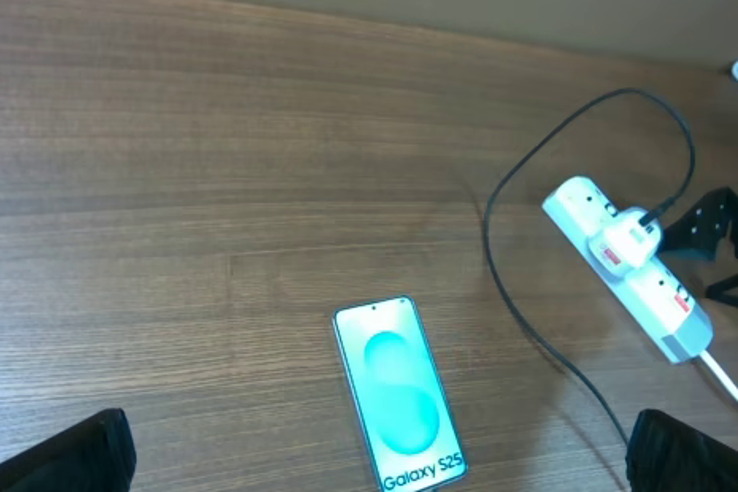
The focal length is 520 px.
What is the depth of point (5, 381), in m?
0.328
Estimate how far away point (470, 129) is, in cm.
54.8
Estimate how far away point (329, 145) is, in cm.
48.4
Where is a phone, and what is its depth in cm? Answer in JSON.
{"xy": [419, 461], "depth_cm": 38.0}
